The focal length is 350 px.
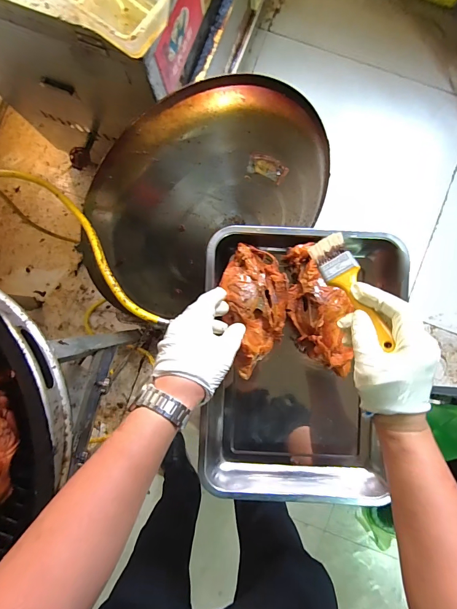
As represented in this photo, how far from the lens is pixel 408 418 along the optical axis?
0.345m

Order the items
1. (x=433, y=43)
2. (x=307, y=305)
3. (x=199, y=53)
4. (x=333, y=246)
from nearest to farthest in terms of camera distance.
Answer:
(x=333, y=246)
(x=307, y=305)
(x=199, y=53)
(x=433, y=43)

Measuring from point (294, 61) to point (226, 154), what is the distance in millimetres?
857

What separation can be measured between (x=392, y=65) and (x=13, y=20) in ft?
4.165

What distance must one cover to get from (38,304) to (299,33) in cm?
135.2

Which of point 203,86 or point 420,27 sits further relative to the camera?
point 420,27

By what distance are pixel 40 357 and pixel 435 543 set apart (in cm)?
56.7

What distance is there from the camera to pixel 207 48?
80.4cm

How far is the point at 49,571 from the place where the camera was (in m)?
0.269

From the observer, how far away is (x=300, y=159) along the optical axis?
83.4 cm

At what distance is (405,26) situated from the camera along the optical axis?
1227mm

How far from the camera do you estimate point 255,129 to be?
0.726m

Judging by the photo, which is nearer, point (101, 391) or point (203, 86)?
point (203, 86)

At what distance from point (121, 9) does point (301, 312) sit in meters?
0.507

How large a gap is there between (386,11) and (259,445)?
152.5cm

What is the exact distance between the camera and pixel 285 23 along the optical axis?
1244 mm

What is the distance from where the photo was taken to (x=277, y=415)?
544mm

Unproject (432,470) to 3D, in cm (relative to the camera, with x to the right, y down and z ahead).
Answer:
(19.6, 16.0, 33.3)

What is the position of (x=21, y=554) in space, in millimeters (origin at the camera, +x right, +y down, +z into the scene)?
(-161, 196, 270)

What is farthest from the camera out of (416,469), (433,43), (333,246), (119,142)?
(433,43)

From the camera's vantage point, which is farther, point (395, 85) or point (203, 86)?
point (395, 85)

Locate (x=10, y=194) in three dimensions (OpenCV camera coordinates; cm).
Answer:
(-77.1, -38.9, 122.0)

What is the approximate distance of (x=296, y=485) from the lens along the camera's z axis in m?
0.530
